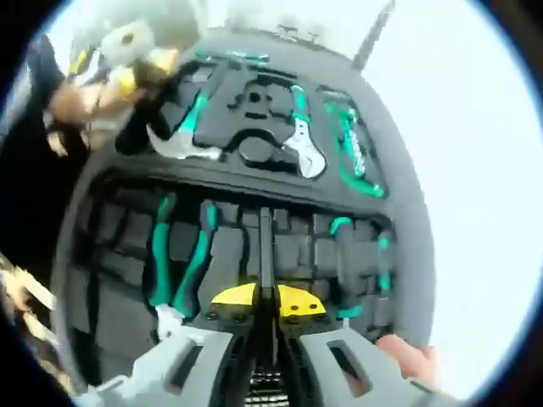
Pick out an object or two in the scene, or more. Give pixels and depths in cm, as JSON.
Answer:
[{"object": "wrench", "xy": [307, 144], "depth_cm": 21.1}, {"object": "open black toolbox", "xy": [407, 254], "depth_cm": 20.5}]

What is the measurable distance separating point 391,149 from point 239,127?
0.32 m

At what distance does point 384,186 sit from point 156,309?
0.31 metres

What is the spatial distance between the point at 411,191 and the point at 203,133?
1.232 ft

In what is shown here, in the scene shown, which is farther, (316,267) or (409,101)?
(409,101)

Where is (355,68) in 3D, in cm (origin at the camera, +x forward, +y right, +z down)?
(61.4, 41.5, -65.0)

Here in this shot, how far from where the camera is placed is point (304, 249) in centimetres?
15.9

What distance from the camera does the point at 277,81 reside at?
0.876ft

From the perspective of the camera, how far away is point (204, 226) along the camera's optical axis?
14.3 centimetres

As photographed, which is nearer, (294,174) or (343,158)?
(294,174)

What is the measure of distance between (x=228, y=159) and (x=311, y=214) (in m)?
0.10

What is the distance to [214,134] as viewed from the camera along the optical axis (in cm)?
18.1

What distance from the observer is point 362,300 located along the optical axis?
0.496ft

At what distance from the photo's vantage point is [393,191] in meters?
0.25

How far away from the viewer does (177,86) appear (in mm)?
208

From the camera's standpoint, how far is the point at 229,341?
2.03 inches

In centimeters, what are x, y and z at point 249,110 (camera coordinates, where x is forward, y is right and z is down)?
(22.5, -3.0, -12.7)

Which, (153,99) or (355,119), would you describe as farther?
(355,119)
